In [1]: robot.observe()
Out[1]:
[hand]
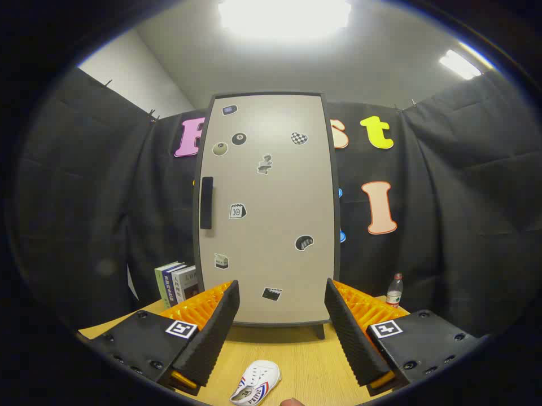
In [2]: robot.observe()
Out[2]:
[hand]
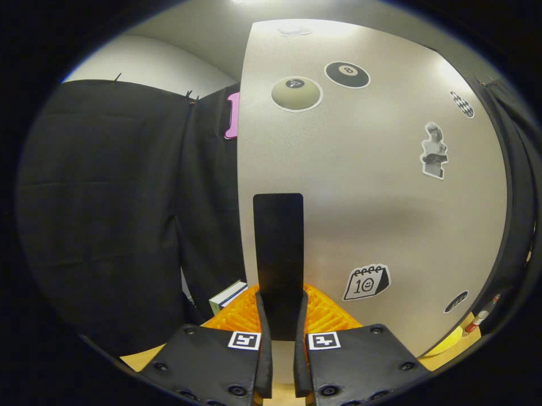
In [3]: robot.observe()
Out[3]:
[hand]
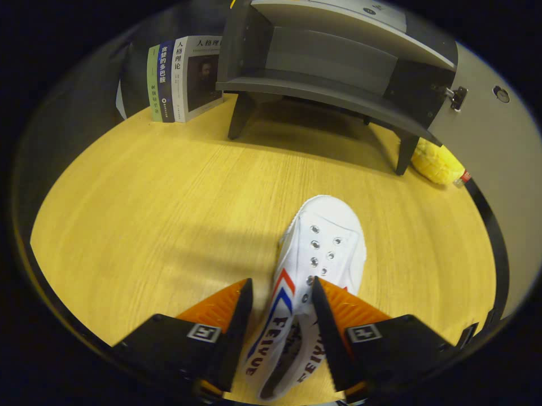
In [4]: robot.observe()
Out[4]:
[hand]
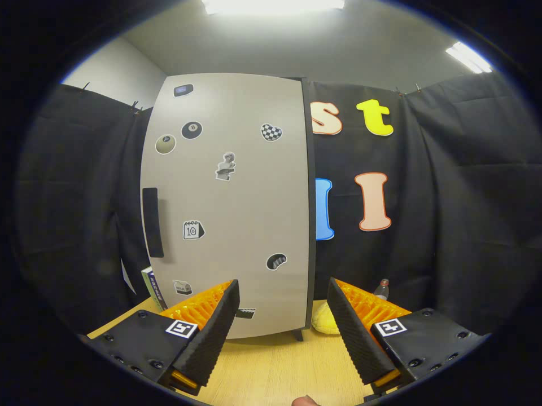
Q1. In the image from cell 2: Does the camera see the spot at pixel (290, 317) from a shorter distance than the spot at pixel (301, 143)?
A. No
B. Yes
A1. B

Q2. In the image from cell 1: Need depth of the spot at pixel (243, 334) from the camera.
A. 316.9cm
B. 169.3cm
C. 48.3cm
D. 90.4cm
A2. C

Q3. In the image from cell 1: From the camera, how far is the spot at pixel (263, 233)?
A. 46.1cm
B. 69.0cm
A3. A

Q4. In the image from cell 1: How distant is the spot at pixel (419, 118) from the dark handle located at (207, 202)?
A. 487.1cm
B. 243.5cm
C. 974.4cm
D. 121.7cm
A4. D

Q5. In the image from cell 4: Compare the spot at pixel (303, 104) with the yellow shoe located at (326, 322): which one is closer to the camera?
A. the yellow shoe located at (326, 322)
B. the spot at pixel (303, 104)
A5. B

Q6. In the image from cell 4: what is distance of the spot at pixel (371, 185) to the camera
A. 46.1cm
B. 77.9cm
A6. B

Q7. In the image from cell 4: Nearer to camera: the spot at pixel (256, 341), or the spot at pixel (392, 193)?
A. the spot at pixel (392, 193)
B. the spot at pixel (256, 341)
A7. B

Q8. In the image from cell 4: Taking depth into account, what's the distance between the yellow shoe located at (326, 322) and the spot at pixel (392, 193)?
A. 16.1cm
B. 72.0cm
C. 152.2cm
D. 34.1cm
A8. B

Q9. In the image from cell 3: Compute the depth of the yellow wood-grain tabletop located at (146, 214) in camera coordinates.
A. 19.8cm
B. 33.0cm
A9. A

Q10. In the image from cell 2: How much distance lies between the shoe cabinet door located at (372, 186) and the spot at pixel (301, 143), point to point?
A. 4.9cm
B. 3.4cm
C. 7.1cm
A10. C

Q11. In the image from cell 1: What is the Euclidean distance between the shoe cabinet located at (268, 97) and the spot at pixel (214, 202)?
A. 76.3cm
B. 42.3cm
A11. B

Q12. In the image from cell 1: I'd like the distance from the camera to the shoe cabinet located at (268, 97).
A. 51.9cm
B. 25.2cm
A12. A

